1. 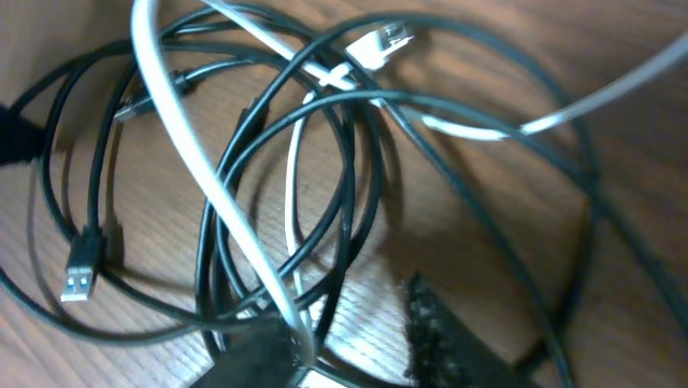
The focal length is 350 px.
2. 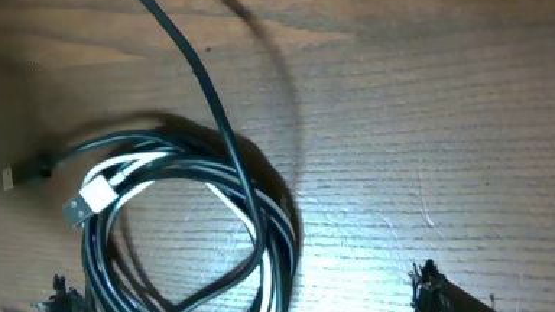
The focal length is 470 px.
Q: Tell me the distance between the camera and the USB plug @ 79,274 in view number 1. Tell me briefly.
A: 16.8cm from the camera.
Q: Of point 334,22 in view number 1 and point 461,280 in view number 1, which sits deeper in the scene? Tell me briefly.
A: Farther: point 334,22 in view number 1
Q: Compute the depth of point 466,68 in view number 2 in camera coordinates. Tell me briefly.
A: Close to 19.4cm.
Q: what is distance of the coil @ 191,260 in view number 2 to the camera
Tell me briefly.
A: The coil @ 191,260 in view number 2 sits about 24.1cm away.
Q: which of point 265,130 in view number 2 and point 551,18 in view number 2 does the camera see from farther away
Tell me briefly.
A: Point 265,130 in view number 2.
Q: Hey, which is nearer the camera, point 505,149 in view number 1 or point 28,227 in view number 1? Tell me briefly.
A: Point 505,149 in view number 1 is nearer the lens.
